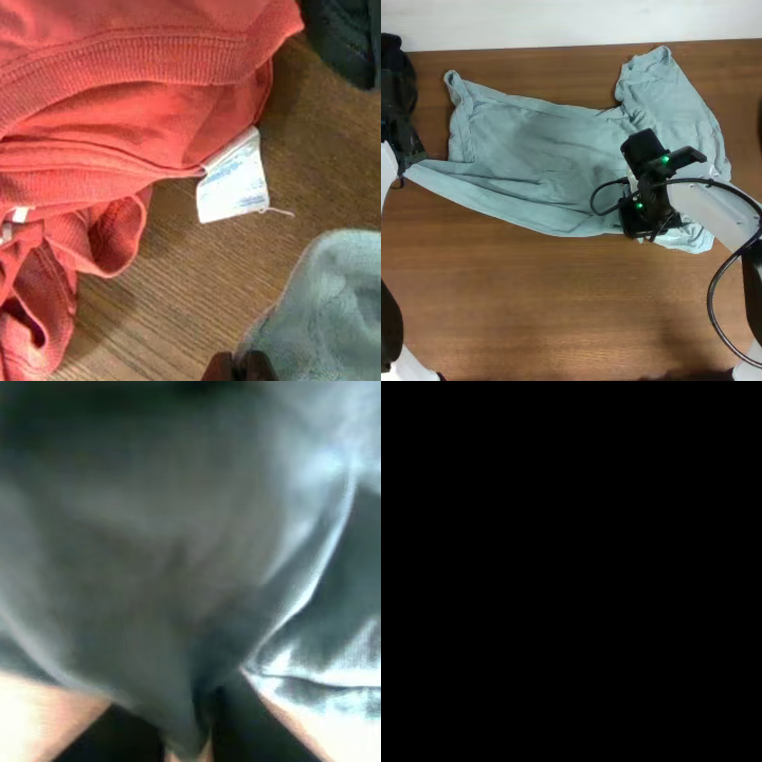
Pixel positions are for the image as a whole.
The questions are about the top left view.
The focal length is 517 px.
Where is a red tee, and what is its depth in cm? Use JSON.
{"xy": [22, 69], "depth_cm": 17.6}
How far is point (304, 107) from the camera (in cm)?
22.7
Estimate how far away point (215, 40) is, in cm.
18.1
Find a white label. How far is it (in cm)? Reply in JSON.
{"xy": [232, 192], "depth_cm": 22.6}
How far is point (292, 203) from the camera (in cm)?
22.6
